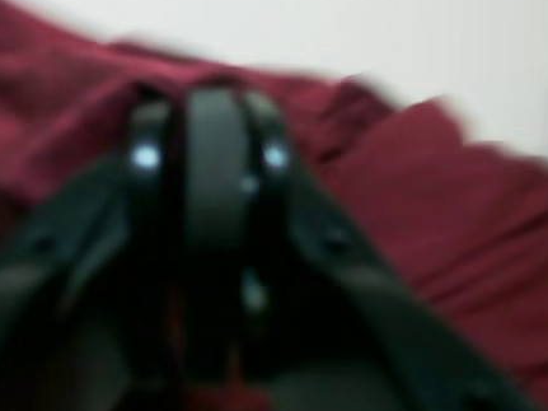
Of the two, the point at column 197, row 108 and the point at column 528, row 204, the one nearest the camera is the point at column 197, row 108.
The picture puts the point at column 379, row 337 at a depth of 7.3 centimetres.
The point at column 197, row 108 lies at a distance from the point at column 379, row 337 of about 5.1 centimetres.
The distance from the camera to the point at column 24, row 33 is 33.4 centimetres.
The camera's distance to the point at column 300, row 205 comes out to 9.7 centimetres.
